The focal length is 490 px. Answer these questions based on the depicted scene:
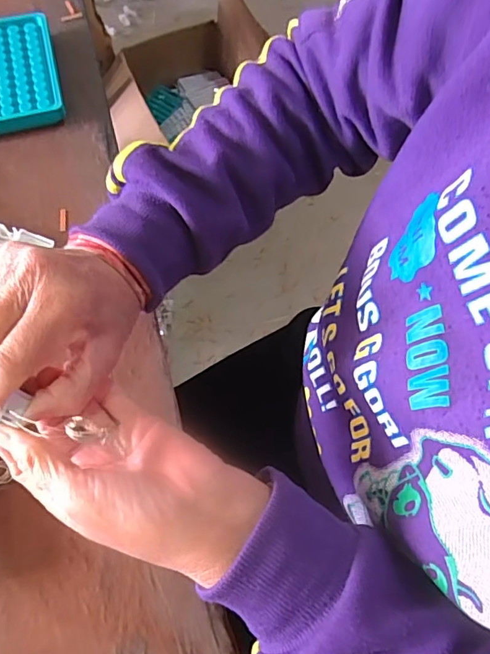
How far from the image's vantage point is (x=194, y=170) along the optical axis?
1.009ft

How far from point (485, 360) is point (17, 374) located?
21.1 cm

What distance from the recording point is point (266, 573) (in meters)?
0.215

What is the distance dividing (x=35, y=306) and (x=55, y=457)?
0.236ft

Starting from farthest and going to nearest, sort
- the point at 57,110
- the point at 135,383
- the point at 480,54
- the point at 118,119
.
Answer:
the point at 118,119
the point at 57,110
the point at 135,383
the point at 480,54

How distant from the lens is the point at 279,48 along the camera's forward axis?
13.42 inches

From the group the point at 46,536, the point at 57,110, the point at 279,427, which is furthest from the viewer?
the point at 279,427

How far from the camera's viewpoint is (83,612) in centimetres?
27.9

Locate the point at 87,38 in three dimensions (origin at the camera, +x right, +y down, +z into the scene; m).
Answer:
(-0.161, -0.292, 0.521)

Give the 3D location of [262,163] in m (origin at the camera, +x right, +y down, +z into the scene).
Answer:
(0.011, -0.103, 0.321)

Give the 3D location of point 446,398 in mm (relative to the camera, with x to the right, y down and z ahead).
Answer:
(92, 33, 223)

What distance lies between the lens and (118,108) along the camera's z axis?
1264 millimetres

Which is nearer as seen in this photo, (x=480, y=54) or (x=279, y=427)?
(x=480, y=54)

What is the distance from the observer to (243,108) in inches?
12.65

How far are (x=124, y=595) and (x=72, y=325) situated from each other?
17.3 cm

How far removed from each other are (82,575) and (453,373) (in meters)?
0.245

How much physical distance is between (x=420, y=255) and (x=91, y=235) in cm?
18.1

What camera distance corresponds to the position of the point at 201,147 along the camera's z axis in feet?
1.031

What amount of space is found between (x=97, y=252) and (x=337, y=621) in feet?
0.745

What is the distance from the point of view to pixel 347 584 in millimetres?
222

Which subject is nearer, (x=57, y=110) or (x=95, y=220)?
(x=95, y=220)

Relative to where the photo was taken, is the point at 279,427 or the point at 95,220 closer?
the point at 95,220

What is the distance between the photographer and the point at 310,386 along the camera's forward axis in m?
0.352
